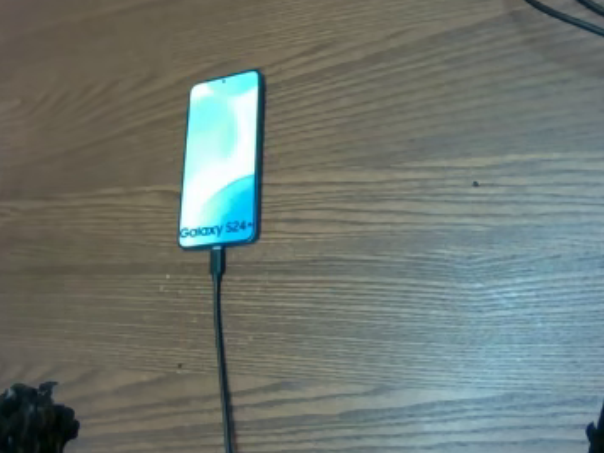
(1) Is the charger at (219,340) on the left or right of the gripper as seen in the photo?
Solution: left
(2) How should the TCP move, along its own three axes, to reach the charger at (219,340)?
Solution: Left by 0.090 meters; down by 0.197 meters; forward by 0.282 meters.
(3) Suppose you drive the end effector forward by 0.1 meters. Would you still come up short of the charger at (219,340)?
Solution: Yes.
